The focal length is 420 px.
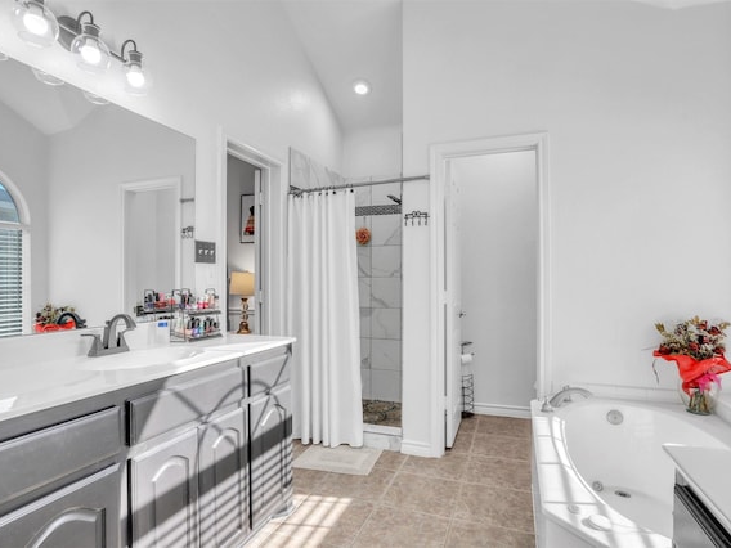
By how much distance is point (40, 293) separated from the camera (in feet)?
5.33

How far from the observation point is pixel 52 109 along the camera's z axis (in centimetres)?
167

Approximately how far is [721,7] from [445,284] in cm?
227

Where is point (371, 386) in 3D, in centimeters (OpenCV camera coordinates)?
(6, 112, 412)

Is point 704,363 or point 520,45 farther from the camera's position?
point 520,45

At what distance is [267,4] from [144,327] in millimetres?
2437

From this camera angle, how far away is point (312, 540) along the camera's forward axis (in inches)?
78.0

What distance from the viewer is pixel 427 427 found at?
291cm

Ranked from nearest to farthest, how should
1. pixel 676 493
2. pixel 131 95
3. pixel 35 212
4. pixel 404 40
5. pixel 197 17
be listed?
pixel 676 493, pixel 35 212, pixel 131 95, pixel 197 17, pixel 404 40

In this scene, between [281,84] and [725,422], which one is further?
[281,84]

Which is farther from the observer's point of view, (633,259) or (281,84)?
(281,84)

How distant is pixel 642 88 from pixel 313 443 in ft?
10.7

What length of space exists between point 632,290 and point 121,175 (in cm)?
288

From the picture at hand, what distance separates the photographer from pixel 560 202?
2643 mm

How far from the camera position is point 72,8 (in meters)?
1.71

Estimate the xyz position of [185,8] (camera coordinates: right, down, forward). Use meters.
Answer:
(-0.98, -1.45, 2.28)

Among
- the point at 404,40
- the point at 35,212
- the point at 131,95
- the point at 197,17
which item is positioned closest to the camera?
the point at 35,212

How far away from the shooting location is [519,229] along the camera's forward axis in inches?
146

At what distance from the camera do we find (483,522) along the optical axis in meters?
2.12

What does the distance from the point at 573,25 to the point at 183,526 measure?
11.1ft

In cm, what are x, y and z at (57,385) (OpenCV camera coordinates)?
(-93, 33, 127)

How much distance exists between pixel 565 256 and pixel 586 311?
370 mm

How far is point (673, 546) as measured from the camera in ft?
3.14
